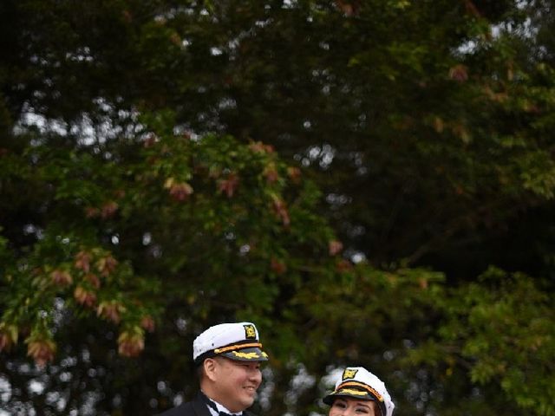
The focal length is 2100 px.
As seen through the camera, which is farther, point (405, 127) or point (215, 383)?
point (405, 127)

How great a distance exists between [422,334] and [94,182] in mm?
6203

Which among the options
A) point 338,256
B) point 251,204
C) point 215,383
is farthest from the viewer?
point 338,256

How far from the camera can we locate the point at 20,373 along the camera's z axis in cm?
1916

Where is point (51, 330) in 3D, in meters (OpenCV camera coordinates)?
(-1.69, 0.92, 15.70)

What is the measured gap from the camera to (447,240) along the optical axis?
22.2m

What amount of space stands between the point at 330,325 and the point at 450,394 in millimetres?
2801

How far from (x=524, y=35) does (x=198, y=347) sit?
40.4 ft

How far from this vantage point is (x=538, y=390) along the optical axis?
17219 mm

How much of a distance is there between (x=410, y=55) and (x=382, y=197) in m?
6.22

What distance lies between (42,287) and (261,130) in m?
4.79

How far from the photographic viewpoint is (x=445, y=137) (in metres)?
18.0

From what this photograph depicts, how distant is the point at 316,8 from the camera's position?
1664 centimetres

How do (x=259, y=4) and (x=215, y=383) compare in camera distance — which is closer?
(x=215, y=383)

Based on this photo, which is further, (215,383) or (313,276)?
(313,276)

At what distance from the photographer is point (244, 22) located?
16.8 meters

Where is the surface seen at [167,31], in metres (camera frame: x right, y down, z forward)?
(-0.86, -1.39, 16.47)

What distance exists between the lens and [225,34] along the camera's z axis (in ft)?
55.4

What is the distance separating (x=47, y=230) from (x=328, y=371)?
528 centimetres

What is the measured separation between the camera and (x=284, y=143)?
18.5 meters

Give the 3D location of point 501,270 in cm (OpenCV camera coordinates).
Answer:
(209, 59, 1952)

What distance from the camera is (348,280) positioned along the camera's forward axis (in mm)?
17422

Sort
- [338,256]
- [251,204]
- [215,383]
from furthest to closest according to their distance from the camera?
1. [338,256]
2. [251,204]
3. [215,383]
